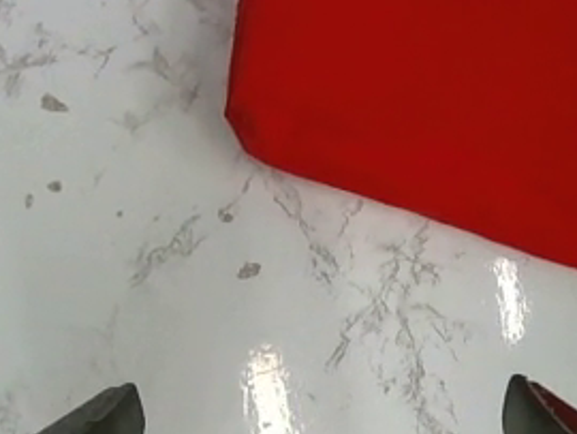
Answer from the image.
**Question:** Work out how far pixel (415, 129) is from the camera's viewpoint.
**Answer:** 38.4 centimetres

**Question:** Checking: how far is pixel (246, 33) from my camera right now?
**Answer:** 34.8 centimetres

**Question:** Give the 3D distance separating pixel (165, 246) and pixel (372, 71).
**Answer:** 12.0 centimetres

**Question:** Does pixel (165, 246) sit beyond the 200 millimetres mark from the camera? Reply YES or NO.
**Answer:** YES

